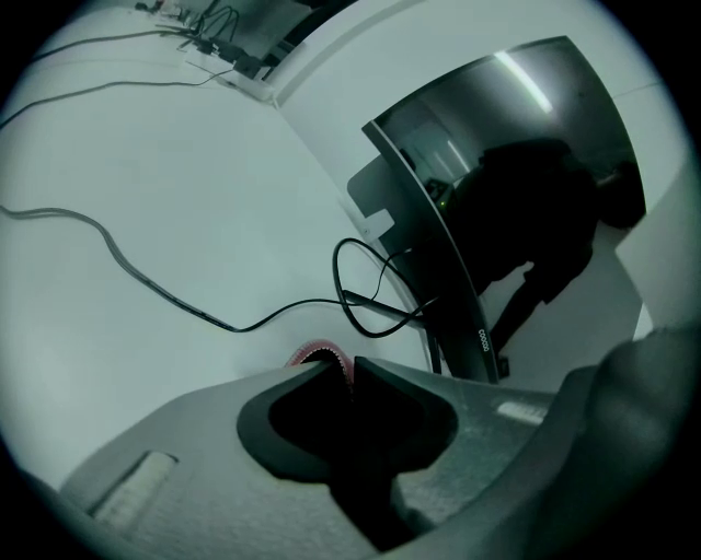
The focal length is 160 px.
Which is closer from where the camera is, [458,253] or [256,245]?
[256,245]

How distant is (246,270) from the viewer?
0.105 meters

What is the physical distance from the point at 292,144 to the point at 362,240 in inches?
8.81

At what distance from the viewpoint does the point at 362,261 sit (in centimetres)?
23.6

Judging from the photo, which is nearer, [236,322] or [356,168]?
[236,322]

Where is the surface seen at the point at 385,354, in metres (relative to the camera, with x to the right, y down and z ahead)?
(0.044, 0.093, 0.186)

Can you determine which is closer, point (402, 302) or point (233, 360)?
point (233, 360)

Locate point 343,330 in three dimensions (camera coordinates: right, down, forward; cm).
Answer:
(-0.4, 5.0, 15.3)

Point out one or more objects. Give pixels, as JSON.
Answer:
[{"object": "mat", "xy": [319, 353]}]

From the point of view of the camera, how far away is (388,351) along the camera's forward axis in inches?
7.62

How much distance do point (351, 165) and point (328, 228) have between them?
0.174 m

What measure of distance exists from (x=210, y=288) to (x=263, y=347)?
48 millimetres

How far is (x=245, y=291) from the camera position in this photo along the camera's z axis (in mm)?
99

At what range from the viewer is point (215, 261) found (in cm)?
8.9

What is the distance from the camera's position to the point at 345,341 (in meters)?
0.148

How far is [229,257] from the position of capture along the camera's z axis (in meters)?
0.098

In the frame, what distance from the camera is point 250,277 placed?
0.105 metres

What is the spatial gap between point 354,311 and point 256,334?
106 mm
